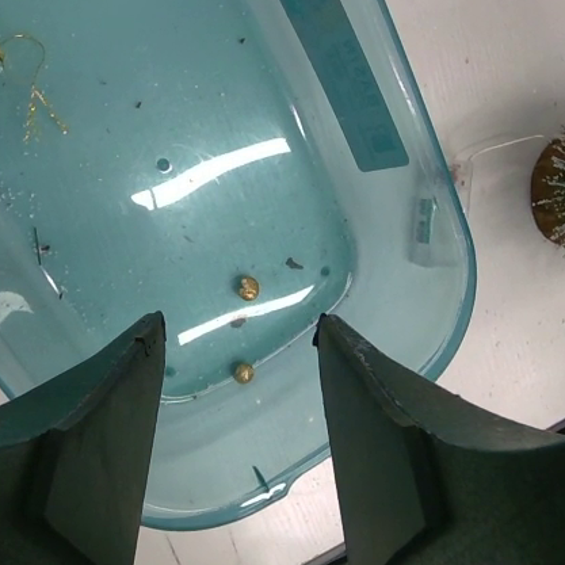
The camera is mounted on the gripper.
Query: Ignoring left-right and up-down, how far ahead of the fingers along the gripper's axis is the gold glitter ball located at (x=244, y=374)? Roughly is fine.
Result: 9cm
